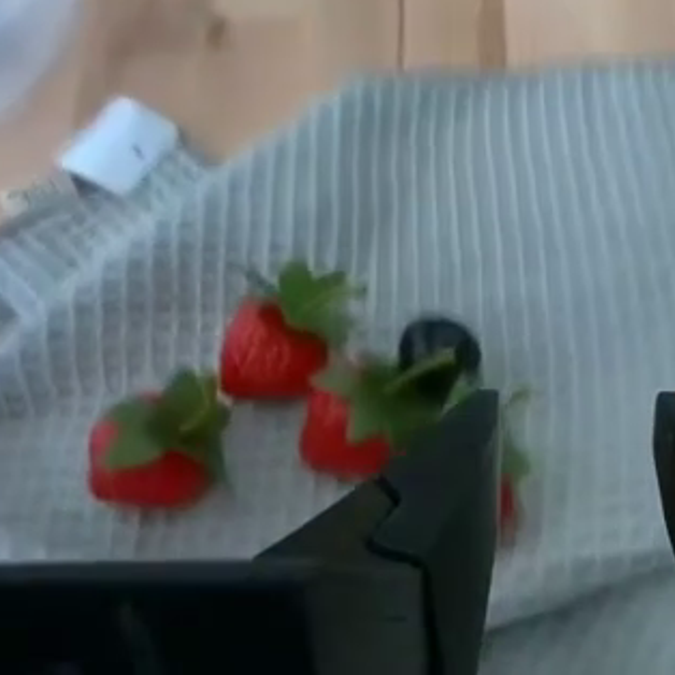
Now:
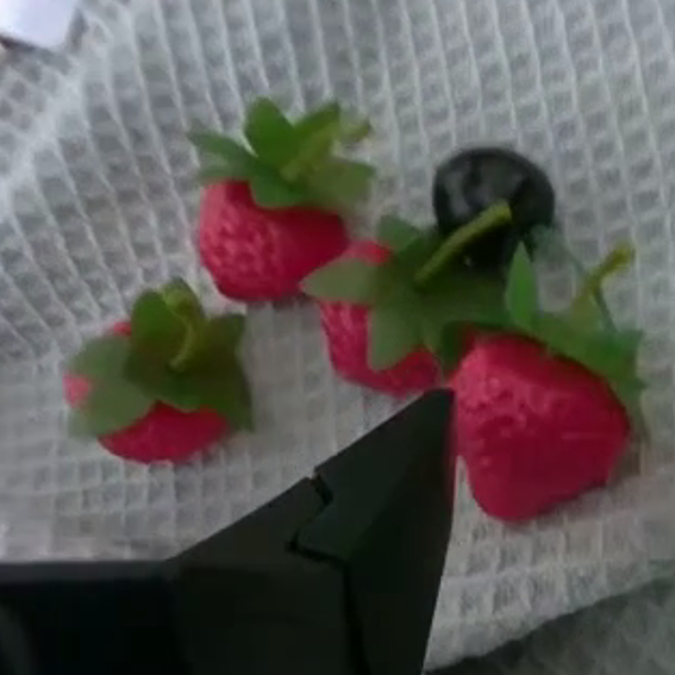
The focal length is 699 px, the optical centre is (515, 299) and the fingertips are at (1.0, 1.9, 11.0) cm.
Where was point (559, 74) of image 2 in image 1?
[494, 278]
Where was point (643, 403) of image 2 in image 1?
[524, 499]
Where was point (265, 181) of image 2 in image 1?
[288, 311]
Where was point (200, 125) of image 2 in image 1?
[233, 268]
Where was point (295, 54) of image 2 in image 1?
[315, 234]
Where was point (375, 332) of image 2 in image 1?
[353, 418]
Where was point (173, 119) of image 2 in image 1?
[213, 260]
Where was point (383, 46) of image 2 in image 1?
[376, 241]
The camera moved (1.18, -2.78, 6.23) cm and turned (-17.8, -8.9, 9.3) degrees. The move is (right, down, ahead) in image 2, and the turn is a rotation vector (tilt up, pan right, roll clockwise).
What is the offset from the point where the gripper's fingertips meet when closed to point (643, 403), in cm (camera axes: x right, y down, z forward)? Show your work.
In image 1: (524, 499)
Lens distortion: small
Corrected for the turn = (524, 499) rotated by (17.8, 8.9, -9.3) degrees = (646, 266)
Parallax in y = 266 - 403 = -137 px
Pixels from centre = 266 - 299 = -33 px
Depth = (focal length * move down - pixels from centre * move ahead) / parallax = (699 * (-2.78) - (-33) * 6.23) / (-137) = (-1943.22 - (-205.59)) / (-137) = -1737.63 / (-137) = 12.7 cm
Right of the camera = (x - centre x) * depth / focal length = (643 - 515) * 12.7 / 699 = 2.3 cm
Down from the camera = (y - centre y) * depth / focal length = (403 - 299) * 12.7 / 699 = 1.9 cm
From the fingertips = (right, down, depth) - fingertips = (2.3, 1.9, 12.7) - (1.0, 1.9, 11.0) = (1.3, 0.0, 1.7) cm
Between the fingers? no
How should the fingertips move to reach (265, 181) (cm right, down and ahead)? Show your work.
In image 1: (288, 311)
Lens distortion: small
Corrected for the turn = (288, 311) rotated by (17.8, 8.9, -9.3) degrees = (385, 121)
Parallax in x = 385 - 265 = 120 px
Pixels from centre = 385 - 515 = -130 px
Depth = (focal length * move right - pixels from centre * move ahead) / parallax = (699 * 1.18 - (-130) * 6.23) / 120 = (824.82 - (-809.9)) / 120 = 1634.72 / 120 = 13.6 cm
Right of the camera = (x - centre x) * depth / focal length = (265 - 515) * 13.6 / 699 = -4.9 cm
Down from the camera = (y - centre y) * depth / focal length = (181 - 299) * 13.6 / 699 = -2.3 cm
From the fingertips = (right, down, depth) - fingertips = (-4.9, -2.3, 13.6) - (1.0, 1.9, 11.0) = (-5.9, -4.2, 2.6) cm
Between the fingers? no
